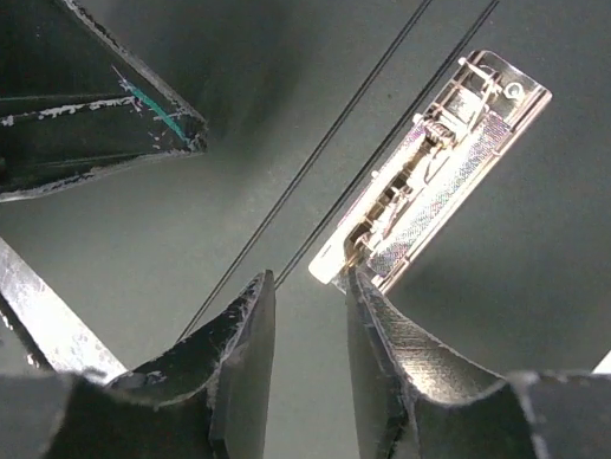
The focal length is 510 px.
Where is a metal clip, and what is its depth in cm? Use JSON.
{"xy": [486, 105], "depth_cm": 17.4}
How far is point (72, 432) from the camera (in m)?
0.033
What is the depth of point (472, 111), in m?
0.177
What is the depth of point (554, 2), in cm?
16.6
